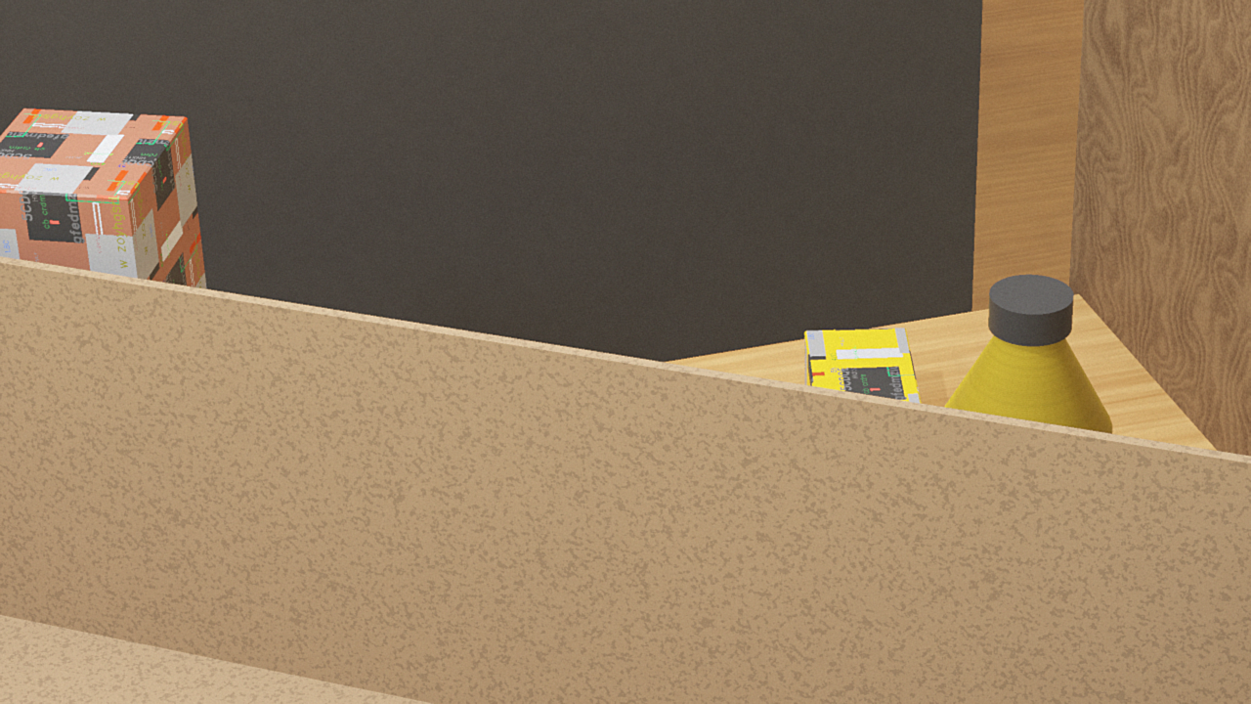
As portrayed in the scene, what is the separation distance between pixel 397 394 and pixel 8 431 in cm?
17.7

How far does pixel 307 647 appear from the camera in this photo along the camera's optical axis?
1132mm

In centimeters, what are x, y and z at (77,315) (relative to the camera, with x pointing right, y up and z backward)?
(-20.7, 1.4, -109.2)

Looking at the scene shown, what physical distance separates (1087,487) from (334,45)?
1.918ft

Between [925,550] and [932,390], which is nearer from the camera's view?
[925,550]

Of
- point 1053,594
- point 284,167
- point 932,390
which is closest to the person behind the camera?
point 1053,594

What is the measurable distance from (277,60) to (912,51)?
33.7 centimetres

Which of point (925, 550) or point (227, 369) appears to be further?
point (227, 369)

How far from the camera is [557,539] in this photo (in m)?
1.062

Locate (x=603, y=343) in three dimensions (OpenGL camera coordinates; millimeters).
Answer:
(-12, 4, -1557)

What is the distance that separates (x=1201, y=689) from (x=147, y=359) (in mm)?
406

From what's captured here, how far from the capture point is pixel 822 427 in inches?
39.25

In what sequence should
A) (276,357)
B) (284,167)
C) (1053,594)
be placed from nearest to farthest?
(1053,594) < (276,357) < (284,167)

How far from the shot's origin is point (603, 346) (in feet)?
5.110

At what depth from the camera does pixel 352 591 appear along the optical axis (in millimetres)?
1109

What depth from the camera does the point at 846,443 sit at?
996 millimetres

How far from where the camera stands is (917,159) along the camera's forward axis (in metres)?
1.555

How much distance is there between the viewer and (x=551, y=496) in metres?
1.053

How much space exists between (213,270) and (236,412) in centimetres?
39.6

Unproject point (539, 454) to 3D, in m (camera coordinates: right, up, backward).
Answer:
(-0.031, -0.037, -1.046)

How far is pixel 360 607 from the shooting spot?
1112 millimetres

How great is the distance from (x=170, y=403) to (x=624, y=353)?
497mm
